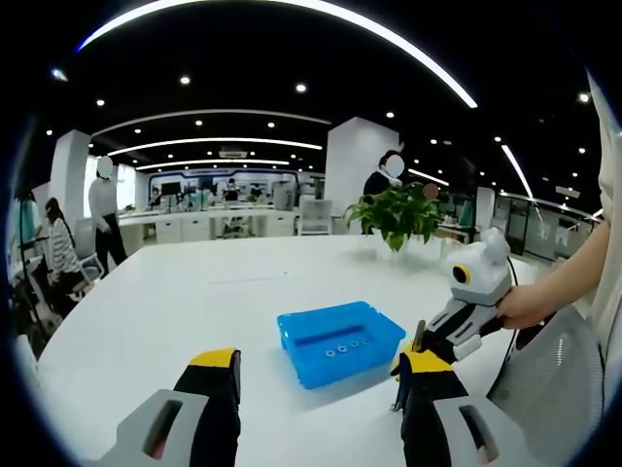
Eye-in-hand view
> Compare the surface at 425,377 with the surface at 343,187: which one is closer to the camera? Answer in a sentence.
The surface at 425,377 is closer to the camera.
> Work out how far the surface at 340,418 is from the camera's viewpoint. Answer in a sentence.
The camera is 182 millimeters from the surface at 340,418.
> So how far away from us is the surface at 341,337 in this picture? Answer in a sentence.
I'd say 339 millimeters.
> Does the surface at 204,307 appear deeper in the image than the surface at 253,351?
yes
> Would you say the surface at 398,349 lies more than 140 millimeters from where the camera is?
yes
> I'd like to know the distance between the surface at 398,349 and the surface at 341,337. Tell me briefly.
Roughly 104 millimeters.
